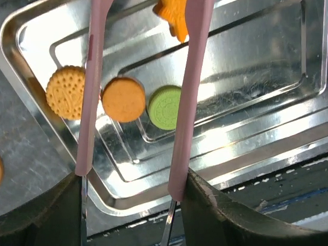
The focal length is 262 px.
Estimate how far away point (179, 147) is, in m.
0.122
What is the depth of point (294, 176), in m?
0.348
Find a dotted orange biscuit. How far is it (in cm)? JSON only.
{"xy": [65, 101], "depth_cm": 23.5}
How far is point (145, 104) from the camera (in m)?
0.261
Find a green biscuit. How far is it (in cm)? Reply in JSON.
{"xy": [165, 107], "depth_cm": 25.4}
